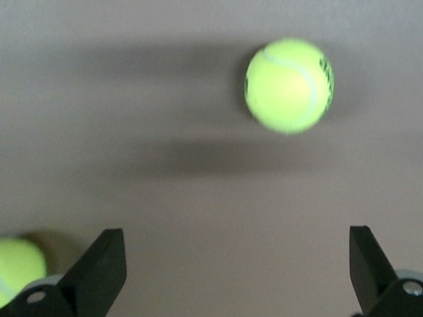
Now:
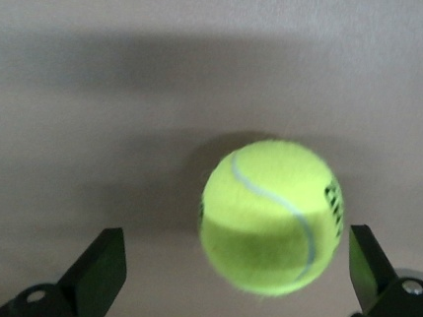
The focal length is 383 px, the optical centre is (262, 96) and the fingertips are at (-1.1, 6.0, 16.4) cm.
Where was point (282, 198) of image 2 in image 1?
[293, 63]
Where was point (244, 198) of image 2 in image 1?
[270, 68]
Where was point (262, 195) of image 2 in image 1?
[281, 64]
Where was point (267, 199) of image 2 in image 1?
[284, 66]
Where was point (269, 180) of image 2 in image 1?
[285, 55]
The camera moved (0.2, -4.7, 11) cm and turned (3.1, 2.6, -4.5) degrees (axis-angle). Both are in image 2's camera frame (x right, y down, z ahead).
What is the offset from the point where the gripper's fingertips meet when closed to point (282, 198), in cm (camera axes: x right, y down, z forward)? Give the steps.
Match in image 1: (293, 63)
Lens distortion: small
Without the rotation = (293, 63) rotated by (-3.1, -2.6, 4.5) degrees = (277, 86)
Shift in y = 86 - 198 = -112 px
Pixels from centre = 86 - 96 = -10 px
Depth = (focal length · move down - pixels from centre · move ahead) / shift = (383 · (-4.7) - (-10) · 11) / (-112) = (-1800.1 - (-110)) / (-112) = -1690.1 / (-112) = 15.1 cm
Right of the camera = (x - centre x) · depth / focal length = (282 - 262) · 15.1 / 383 = 0.8 cm
Down from the camera = (y - centre y) · depth / focal length = (198 - 96) · 15.1 / 383 = 4.0 cm
Offset = (right, down, depth) - fingertips = (0.8, 4.0, 15.1) - (-1.1, 6.0, 16.4) = (1.9, -2.0, -1.3) cm
Between the fingers? no
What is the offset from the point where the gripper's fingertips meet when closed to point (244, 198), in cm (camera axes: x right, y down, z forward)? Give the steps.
Match in image 1: (270, 68)
Lens distortion: small
Without the rotation = (270, 68) rotated by (-3.1, -2.6, 4.5) degrees = (254, 89)
Shift in y = 89 - 198 = -109 px
Pixels from centre = 89 - 96 = -7 px
Depth = (focal length · move down - pixels from centre · move ahead) / shift = (383 · (-4.7) - (-7) · 11) / (-109) = (-1800.1 - (-77)) / (-109) = -1723.1 / (-109) = 15.8 cm
Right of the camera = (x - centre x) · depth / focal length = (244 - 262) · 15.8 / 383 = -0.7 cm
Down from the camera = (y - centre y) · depth / focal length = (198 - 96) · 15.8 / 383 = 4.2 cm
Offset = (right, down, depth) - fingertips = (-0.7, 4.2, 15.8) - (-1.1, 6.0, 16.4) = (0.4, -1.8, -0.6) cm
Between the fingers? maybe
